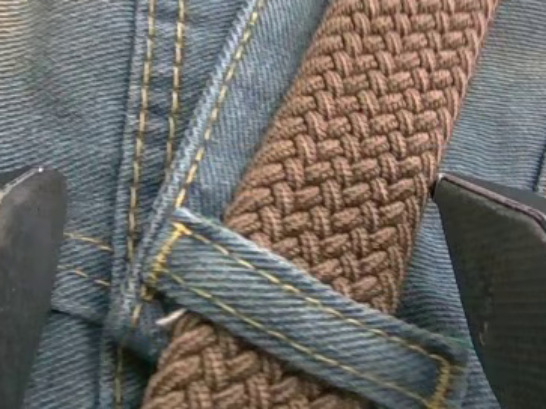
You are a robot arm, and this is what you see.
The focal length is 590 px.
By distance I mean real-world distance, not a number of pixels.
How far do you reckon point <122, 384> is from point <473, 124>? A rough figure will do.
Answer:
3 inches
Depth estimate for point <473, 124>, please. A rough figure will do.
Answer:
5 inches
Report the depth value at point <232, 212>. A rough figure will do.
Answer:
4 inches
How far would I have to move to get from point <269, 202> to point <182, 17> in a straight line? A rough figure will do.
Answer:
2 inches
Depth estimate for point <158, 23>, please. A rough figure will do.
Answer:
4 inches
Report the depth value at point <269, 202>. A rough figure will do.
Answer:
4 inches
